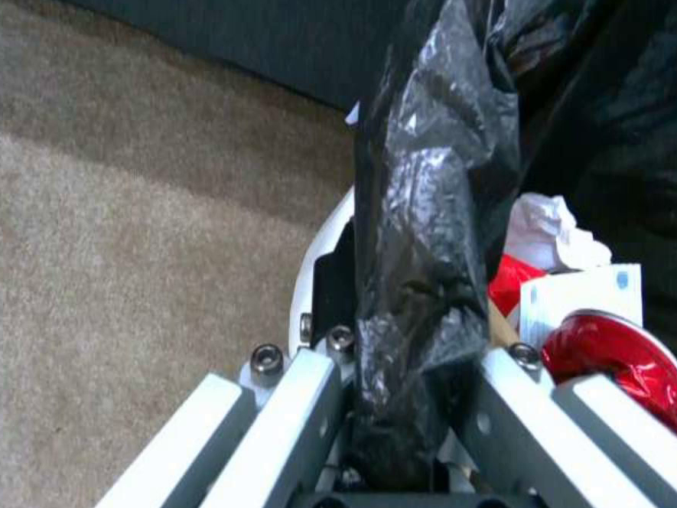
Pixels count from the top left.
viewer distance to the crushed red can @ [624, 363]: 14.8 cm
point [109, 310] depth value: 36.4 cm
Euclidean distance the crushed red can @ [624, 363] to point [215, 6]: 25.5 cm
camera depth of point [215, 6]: 23.0 cm
